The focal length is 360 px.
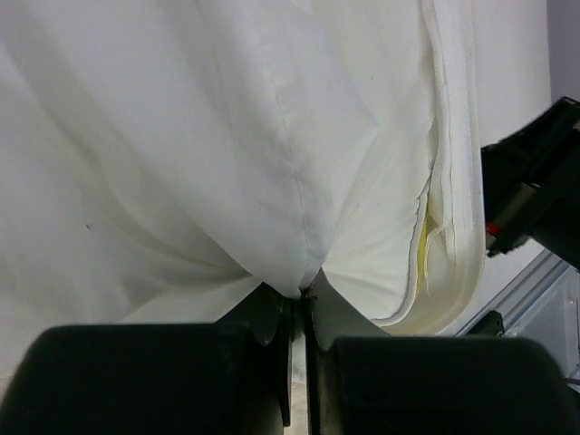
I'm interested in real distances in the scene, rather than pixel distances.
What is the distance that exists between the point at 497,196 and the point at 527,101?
268mm

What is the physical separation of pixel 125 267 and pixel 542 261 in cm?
55.7

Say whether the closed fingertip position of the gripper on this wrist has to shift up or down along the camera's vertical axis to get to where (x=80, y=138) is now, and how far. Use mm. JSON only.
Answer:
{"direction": "up", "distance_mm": 60}

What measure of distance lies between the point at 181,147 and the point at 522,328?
55.4cm

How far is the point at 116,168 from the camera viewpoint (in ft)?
0.598

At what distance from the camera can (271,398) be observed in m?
0.061

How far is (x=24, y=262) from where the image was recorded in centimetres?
17.3

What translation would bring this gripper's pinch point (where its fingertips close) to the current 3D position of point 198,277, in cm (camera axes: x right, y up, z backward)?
(-5.6, -1.5, -5.1)

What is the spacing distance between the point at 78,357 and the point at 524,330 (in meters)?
0.621

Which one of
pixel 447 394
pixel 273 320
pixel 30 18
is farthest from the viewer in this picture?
pixel 30 18

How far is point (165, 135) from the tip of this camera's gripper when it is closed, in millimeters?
88

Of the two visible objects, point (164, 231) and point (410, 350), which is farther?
point (164, 231)

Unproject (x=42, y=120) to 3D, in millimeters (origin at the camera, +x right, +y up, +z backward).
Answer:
(-124, 48, -172)

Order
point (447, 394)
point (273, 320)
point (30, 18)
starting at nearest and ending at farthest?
point (447, 394) < point (273, 320) < point (30, 18)

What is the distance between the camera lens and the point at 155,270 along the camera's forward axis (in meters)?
0.197

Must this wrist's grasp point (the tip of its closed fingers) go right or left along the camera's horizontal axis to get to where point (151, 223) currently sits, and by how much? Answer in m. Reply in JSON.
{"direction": "left", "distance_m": 0.078}

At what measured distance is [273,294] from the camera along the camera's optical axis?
100mm

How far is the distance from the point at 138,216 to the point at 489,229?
213mm

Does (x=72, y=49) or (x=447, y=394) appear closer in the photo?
(x=447, y=394)

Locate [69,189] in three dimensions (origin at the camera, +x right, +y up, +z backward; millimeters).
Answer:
(-117, 15, -181)

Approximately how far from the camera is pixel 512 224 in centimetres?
21.7

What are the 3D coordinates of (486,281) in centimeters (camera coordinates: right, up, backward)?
(24.3, -8.0, -44.5)

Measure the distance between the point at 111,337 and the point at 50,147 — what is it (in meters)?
0.181

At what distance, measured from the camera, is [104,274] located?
19.1 cm

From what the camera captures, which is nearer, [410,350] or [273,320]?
[410,350]

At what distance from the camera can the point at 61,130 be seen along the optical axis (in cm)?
17.6

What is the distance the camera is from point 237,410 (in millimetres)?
38
